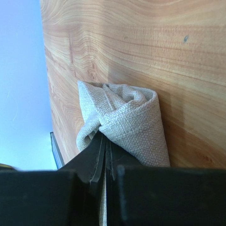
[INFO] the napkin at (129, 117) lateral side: Right
